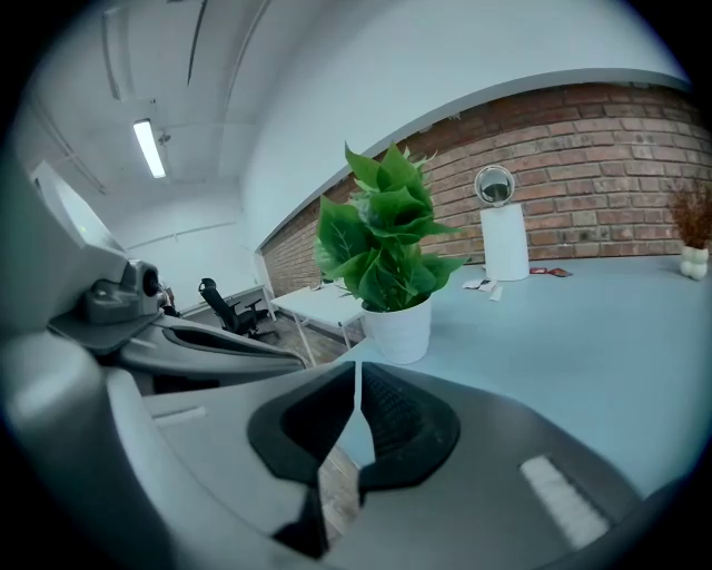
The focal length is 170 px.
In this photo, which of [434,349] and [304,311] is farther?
[304,311]

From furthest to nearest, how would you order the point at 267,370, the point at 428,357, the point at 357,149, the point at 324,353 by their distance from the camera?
the point at 324,353 > the point at 357,149 > the point at 428,357 > the point at 267,370

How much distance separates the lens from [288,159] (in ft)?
3.963

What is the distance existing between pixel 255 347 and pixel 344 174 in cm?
107.9

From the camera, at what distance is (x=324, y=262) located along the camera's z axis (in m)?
0.230

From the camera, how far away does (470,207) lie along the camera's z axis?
1.950 ft

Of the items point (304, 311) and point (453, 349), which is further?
point (304, 311)

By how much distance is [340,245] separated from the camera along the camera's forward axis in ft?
0.670

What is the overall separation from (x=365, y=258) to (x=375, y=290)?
0.041 m

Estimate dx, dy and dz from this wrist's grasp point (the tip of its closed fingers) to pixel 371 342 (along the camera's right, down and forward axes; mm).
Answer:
(31, 63, 203)

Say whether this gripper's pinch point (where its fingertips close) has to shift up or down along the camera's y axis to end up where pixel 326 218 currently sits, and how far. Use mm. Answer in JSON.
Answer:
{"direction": "up", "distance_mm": 121}

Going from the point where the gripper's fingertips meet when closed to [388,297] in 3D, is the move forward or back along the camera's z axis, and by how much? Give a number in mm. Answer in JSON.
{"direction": "forward", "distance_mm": 110}

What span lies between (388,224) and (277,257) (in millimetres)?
2565

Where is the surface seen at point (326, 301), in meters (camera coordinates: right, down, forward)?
(-0.132, 0.081, 0.688)

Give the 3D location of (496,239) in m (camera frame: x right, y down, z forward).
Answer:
(0.394, -0.119, 0.392)

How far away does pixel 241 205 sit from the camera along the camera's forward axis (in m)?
2.877

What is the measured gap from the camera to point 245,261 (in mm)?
2961

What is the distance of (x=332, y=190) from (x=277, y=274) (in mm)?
1961

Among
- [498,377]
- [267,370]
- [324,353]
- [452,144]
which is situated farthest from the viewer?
[324,353]

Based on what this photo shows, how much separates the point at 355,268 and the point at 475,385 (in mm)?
196

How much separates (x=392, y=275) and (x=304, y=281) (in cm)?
184.7

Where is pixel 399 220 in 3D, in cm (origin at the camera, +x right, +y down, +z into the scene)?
(4.6, -6.8, 17.9)

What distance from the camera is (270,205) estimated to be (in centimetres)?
170.5

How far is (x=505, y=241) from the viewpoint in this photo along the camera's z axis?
14.61 inches

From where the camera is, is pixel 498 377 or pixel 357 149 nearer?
pixel 498 377

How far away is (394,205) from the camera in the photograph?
0.526ft

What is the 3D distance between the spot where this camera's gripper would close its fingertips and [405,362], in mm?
155
